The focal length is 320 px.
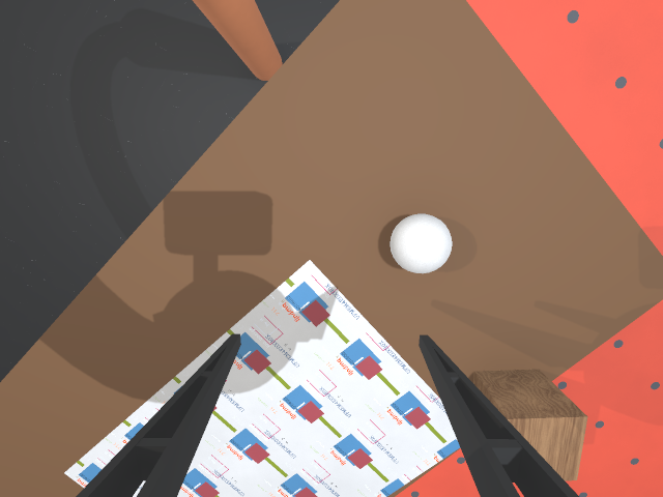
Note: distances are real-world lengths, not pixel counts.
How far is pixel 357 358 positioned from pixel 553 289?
6.24 inches

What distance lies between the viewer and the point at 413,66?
8.24 inches

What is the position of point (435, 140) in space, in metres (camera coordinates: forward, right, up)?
(0.220, 0.071, 0.074)

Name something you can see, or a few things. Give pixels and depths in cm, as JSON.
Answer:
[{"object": "ball", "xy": [421, 243], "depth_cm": 19.7}, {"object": "cube", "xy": [539, 415], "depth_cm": 21.3}]

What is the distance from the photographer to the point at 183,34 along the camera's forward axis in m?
0.885

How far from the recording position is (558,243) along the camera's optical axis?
236 mm

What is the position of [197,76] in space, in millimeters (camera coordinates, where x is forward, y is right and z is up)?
(909, -377, 485)

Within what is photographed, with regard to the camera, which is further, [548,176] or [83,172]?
[83,172]

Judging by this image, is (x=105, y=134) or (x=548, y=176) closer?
(x=548, y=176)

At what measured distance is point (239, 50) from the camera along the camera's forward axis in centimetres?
67.9

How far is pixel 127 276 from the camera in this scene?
0.801ft

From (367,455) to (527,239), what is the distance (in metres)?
0.222

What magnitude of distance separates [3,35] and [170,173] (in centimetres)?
55.5

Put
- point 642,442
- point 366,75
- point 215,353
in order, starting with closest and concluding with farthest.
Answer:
point 215,353, point 366,75, point 642,442

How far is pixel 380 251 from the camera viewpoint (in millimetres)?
238

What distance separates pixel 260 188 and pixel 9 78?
118.2cm

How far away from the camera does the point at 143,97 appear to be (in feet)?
3.028

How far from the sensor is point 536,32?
0.671 feet
